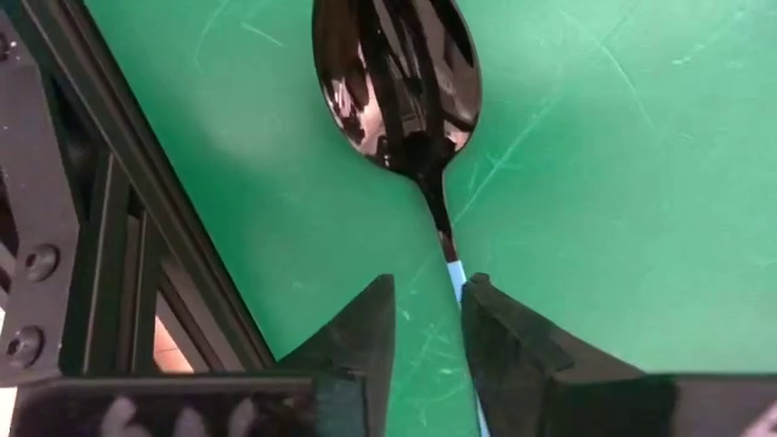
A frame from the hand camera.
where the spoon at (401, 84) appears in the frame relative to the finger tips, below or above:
above
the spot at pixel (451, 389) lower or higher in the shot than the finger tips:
lower
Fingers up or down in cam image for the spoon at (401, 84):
up
